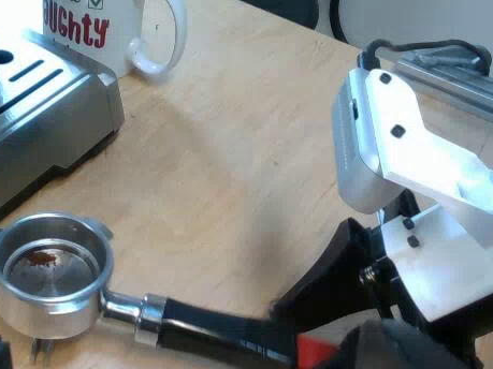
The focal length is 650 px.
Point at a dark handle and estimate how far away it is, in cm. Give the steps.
Position in the image: (257, 345)
Endpoints: (161, 325), (296, 355)
Size in the image = √((296 - 161)² + (355 - 325)²) = 138 px
Real size ≈ 7.2 cm
Distance = focal length · real size / size in the image = 650 · 7.2 / 138 = 33.9 cm
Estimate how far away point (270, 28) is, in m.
0.64
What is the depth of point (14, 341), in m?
0.35
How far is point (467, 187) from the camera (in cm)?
25.9
